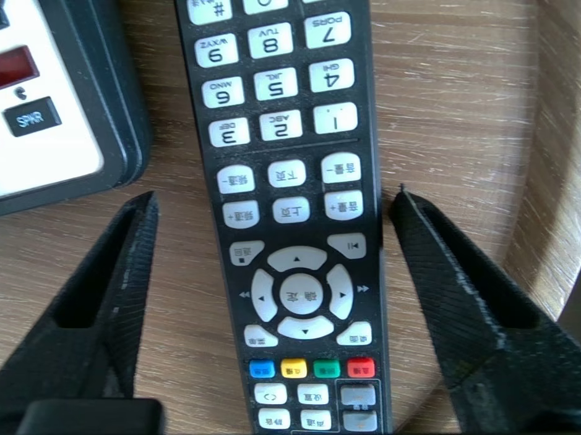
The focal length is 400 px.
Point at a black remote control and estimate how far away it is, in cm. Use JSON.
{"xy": [277, 51], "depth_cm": 9.8}
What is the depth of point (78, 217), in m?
0.160
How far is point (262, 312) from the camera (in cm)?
12.2
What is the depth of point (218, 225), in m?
0.118
